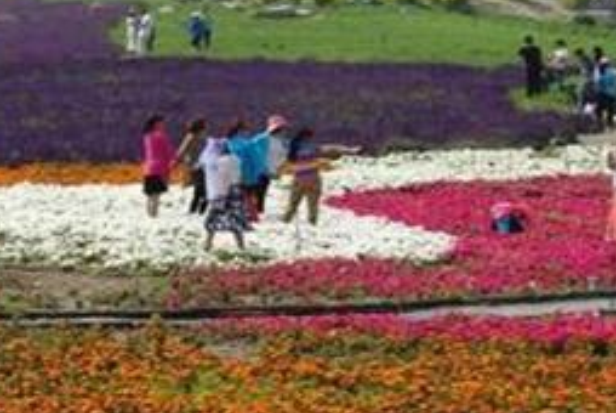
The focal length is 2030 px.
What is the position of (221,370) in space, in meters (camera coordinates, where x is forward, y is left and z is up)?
(23.30, 0.98, -1.87)

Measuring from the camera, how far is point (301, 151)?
109 ft

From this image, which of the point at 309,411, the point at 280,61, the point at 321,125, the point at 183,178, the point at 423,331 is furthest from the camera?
the point at 280,61

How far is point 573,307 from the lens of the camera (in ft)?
92.0

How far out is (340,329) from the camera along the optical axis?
25469mm

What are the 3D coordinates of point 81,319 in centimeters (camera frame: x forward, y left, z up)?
(2652, 296, -147)

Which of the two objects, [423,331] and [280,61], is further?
[280,61]

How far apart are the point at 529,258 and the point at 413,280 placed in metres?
2.51

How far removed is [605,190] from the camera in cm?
3991

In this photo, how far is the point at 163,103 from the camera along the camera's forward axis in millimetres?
51931

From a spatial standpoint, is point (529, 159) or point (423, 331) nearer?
point (423, 331)

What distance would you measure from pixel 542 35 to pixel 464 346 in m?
51.8

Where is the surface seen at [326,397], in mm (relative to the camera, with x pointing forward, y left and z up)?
(21986, -194, -2045)

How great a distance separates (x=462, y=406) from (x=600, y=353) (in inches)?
146

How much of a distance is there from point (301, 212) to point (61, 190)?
503 centimetres

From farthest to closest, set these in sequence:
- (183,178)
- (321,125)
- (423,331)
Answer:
(321,125) → (183,178) → (423,331)

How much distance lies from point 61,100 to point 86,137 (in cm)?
682

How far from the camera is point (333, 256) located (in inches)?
1224

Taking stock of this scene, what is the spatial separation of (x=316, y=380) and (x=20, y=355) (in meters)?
3.54

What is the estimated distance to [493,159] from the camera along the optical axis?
4463 cm

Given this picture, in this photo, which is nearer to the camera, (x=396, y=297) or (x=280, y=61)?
(x=396, y=297)

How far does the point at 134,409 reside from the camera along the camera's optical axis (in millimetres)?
21229

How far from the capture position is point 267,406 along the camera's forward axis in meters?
21.3
